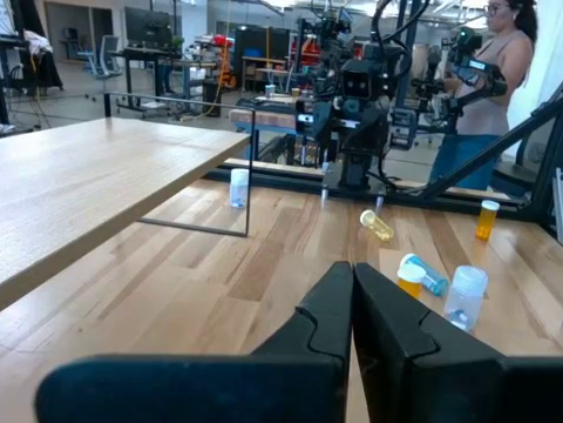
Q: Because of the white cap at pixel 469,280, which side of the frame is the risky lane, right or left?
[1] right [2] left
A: [1] right
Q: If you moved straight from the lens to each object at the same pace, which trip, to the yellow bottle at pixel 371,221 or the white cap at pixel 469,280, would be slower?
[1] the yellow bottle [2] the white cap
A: [1] the yellow bottle
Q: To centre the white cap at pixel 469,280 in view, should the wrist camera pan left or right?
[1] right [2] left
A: [1] right
